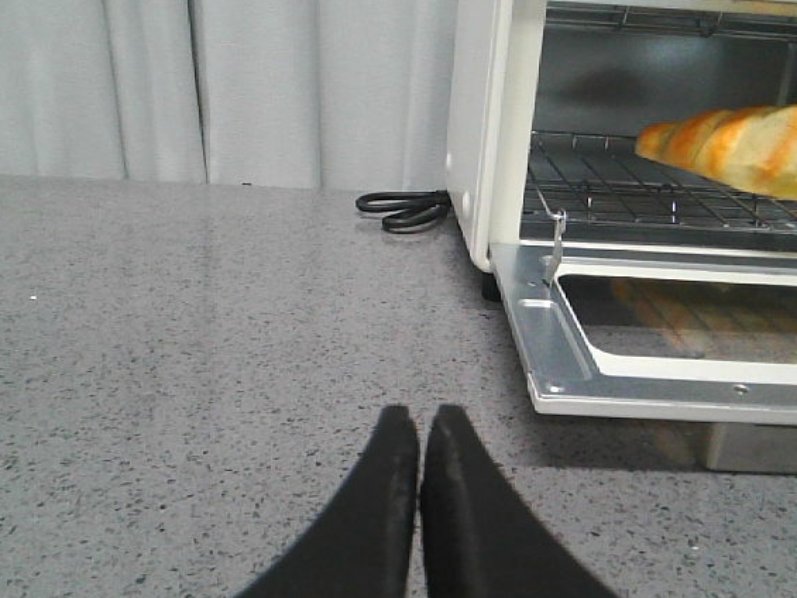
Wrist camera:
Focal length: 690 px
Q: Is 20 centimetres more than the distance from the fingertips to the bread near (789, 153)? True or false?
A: false
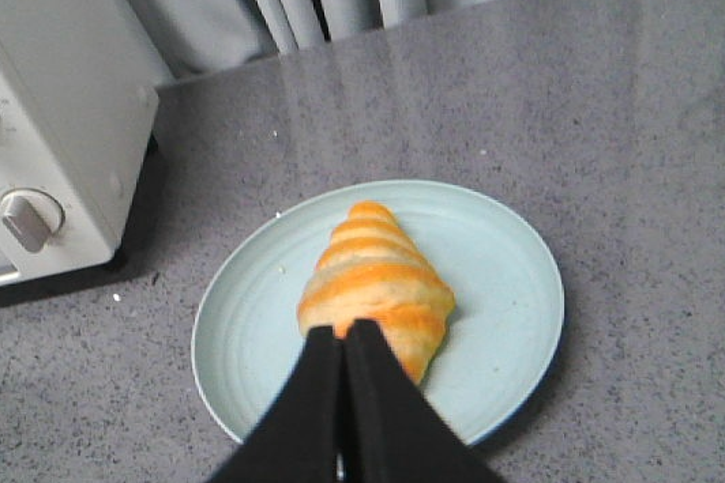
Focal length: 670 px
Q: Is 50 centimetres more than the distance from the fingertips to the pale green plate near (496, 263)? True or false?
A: true
